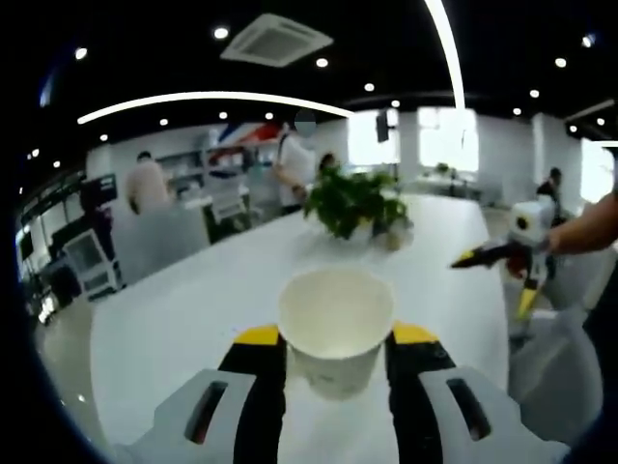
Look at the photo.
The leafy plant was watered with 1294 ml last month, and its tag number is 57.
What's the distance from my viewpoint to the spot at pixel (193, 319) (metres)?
About 0.43m.
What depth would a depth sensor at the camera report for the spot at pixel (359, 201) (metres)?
It's roughly 0.66m from the lens.
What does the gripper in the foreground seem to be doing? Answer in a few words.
Gripping or handling a cup
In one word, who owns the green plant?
Unknown
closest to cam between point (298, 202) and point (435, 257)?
I'd say point (435, 257).
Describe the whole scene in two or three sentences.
A gripper with yellow-tipped fingers is at a white cup over a white table in an open office-like room. A leafy green plant is on the table, and a hand holding another gripper-like tool reaches in from the right. Several people are in the background, under a dark ceiling with bright lights.
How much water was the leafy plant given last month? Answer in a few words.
1294 ml
